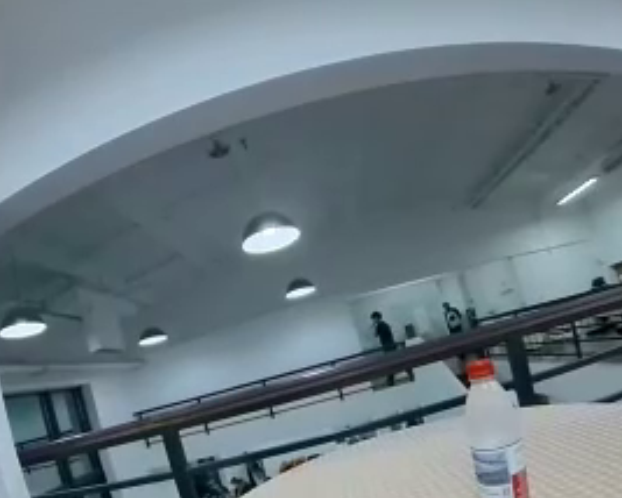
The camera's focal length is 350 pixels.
Find the depth of pixel (355, 75).
Approximately 1.54 m.
How far away from the viewer does the bottle at (497, 445) sit?
Approximately 0.33 m.
Taking 2.9 m as the threshold, is pixel (436, 63) beyond it from the camera? (yes/no)
No.
Is the distance from the camera to pixel (29, 326) smaller than the distance from the camera to pixel (31, 459)? (yes/no)
No.
Of pixel (15, 459) and pixel (439, 492), which sits deeper in the scene?
Pixel (15, 459).
Distance between the bottle at (497, 445) and pixel (436, 63) please
Approximately 1.66 m.
